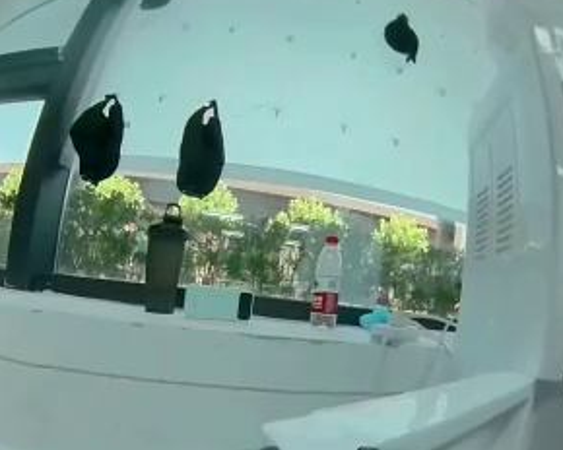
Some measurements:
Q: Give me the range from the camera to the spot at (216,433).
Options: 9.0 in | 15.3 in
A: 15.3 in
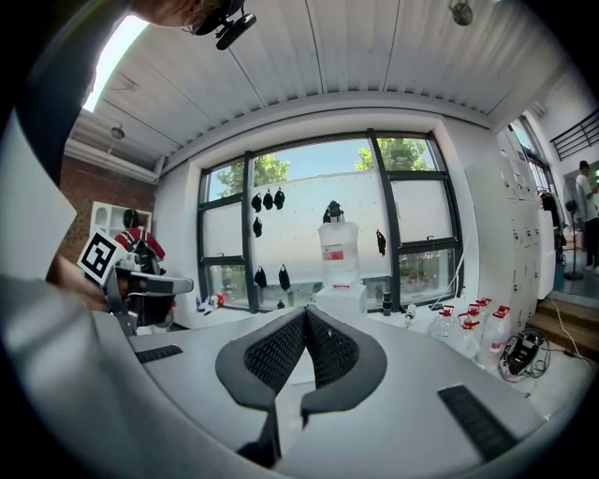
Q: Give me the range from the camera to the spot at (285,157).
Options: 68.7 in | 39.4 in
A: 68.7 in
